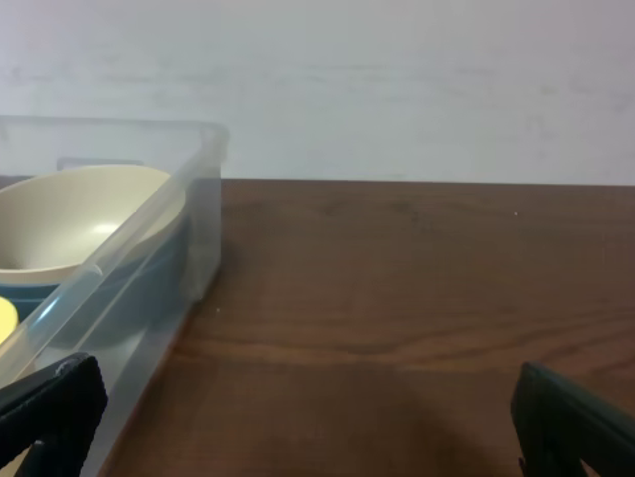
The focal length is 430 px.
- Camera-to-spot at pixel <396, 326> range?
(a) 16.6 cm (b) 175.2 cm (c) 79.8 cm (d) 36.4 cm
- d
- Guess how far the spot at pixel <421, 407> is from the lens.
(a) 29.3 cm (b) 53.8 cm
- a
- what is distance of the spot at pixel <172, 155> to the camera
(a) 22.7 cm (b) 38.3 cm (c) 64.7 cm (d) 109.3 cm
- b
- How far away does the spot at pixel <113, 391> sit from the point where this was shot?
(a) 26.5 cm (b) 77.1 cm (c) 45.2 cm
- a
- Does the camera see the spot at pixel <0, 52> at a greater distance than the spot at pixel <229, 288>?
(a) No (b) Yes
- b
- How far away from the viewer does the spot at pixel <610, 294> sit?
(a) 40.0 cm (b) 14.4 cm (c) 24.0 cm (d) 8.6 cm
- a
